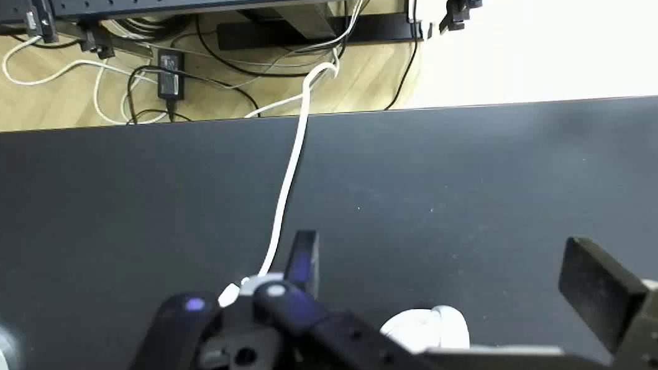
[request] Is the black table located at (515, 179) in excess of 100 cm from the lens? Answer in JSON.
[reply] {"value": false}
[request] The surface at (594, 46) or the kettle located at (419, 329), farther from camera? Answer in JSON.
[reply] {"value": "surface at (594, 46)"}
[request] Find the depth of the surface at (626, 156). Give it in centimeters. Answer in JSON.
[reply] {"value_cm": 56.7}
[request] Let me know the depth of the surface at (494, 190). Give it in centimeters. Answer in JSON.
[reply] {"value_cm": 59.3}
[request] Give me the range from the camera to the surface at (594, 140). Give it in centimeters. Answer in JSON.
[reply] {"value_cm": 56.9}
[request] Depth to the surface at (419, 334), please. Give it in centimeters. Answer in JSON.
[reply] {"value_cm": 57.5}
